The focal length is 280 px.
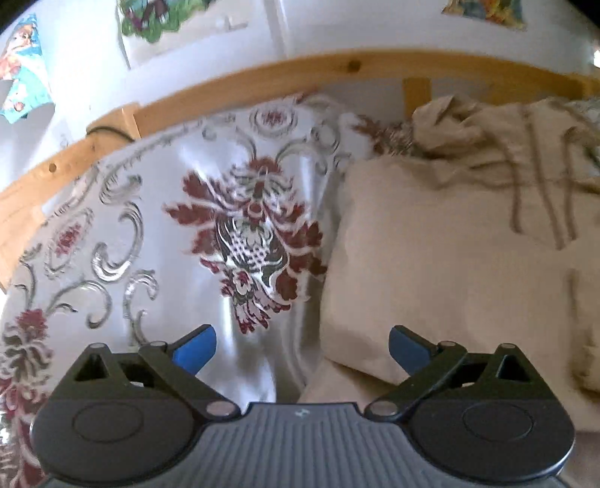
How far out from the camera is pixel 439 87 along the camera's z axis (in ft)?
1.25

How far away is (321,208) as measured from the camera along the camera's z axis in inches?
11.64

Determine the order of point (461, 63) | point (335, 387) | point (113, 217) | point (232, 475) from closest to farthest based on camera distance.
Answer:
point (232, 475), point (335, 387), point (113, 217), point (461, 63)

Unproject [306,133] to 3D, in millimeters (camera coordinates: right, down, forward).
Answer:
(5, -170, 342)

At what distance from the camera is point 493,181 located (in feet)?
0.87

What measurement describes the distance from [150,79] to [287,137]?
0.36 m

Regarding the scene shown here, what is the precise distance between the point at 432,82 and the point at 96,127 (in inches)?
24.16

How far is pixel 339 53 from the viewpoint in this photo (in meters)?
0.35

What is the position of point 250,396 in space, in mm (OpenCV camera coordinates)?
(-36, 93, 173)

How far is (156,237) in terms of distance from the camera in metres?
0.21

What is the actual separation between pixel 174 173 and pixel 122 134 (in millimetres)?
274

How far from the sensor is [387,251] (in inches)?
9.33

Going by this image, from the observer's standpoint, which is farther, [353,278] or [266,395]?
[353,278]

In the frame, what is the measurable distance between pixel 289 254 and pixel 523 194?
0.974ft

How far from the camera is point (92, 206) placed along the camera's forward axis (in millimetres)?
233

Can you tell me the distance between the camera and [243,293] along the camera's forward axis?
212 mm

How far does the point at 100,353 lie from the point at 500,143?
0.40m

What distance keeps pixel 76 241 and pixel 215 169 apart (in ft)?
0.55

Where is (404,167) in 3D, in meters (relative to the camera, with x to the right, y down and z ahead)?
(0.130, -0.120, 0.324)

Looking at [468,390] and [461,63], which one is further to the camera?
[461,63]

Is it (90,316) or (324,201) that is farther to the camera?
(324,201)

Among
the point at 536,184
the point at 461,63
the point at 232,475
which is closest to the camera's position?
the point at 232,475

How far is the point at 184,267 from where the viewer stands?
209mm
